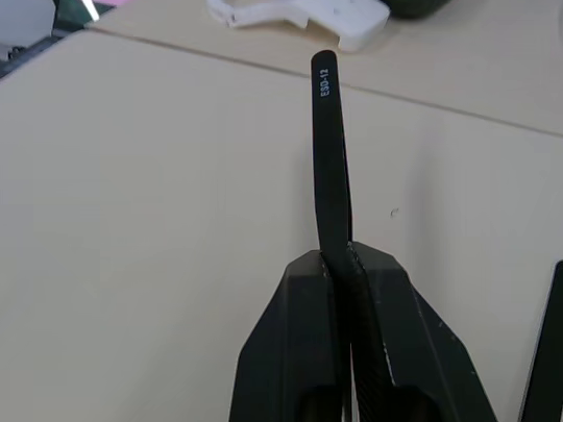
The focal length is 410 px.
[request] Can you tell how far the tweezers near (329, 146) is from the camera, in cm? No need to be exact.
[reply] 11 centimeters
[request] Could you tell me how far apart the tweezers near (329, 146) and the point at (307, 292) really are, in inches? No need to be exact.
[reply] 2 inches
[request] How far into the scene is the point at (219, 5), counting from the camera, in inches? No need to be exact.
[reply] 11 inches
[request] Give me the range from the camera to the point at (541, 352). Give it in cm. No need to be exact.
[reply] 12 centimeters
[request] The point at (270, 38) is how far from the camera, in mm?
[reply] 253 millimeters
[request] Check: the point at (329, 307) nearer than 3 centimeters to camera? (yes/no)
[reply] No
